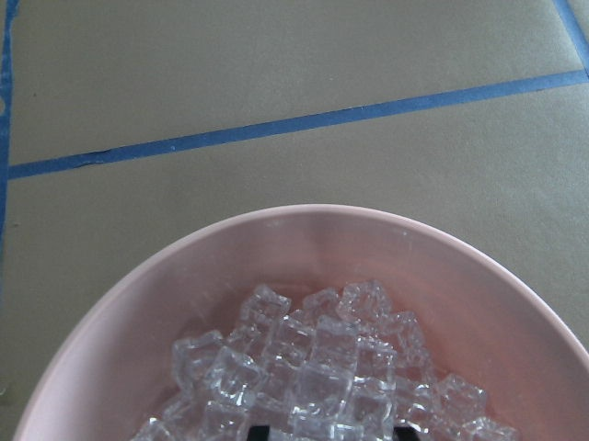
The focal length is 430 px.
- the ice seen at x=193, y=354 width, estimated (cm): 2
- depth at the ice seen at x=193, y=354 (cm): 20
